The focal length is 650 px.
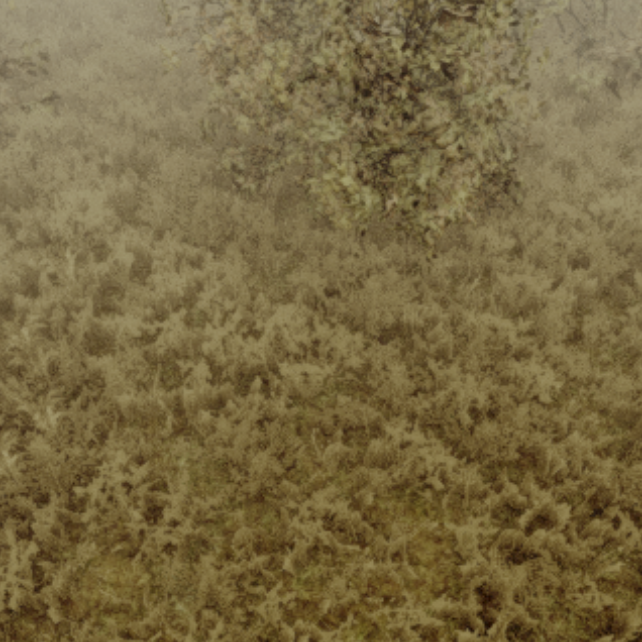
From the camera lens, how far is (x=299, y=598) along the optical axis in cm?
489

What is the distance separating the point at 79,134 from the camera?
8307 millimetres

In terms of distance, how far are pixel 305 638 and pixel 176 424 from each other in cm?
229

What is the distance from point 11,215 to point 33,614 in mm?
4345

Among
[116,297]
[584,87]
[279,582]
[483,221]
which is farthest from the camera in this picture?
[584,87]

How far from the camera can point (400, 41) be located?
14.0 ft

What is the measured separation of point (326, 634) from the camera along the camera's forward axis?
4401 millimetres

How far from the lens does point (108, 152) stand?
814cm

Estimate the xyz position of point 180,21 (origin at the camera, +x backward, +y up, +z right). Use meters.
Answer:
(-10.18, 4.45, -2.13)

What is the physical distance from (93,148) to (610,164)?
20.6 feet

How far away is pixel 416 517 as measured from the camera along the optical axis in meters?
5.39

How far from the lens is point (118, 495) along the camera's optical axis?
4.83 metres

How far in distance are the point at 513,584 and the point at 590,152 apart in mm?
5447

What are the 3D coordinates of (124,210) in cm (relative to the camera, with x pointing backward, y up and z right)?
(-770, 125, -233)

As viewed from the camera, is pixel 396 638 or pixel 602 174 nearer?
pixel 396 638

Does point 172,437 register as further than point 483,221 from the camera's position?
No

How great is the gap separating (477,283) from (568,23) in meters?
6.30

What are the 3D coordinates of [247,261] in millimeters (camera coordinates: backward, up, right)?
(-7122, 614, -815)

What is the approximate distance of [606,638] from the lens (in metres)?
4.48

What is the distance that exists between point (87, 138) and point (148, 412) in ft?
13.2

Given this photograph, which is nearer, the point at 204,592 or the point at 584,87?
the point at 204,592

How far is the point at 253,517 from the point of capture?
209 inches

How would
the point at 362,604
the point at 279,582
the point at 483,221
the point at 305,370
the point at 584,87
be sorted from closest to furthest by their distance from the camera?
the point at 279,582
the point at 362,604
the point at 305,370
the point at 483,221
the point at 584,87
